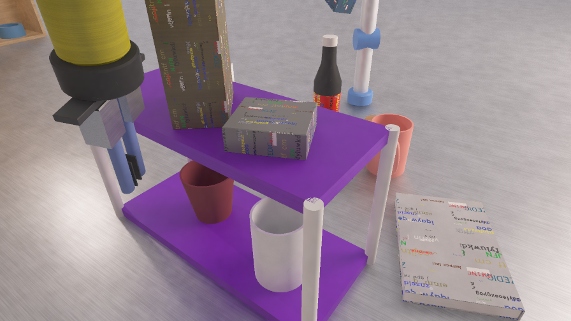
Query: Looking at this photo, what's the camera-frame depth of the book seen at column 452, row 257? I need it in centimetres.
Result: 49cm
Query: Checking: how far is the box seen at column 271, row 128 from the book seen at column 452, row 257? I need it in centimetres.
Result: 34cm
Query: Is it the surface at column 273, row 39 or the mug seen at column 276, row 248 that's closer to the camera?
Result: The mug seen at column 276, row 248
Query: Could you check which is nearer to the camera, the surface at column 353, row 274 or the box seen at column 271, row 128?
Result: The box seen at column 271, row 128
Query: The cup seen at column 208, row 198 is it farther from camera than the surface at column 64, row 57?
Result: Yes
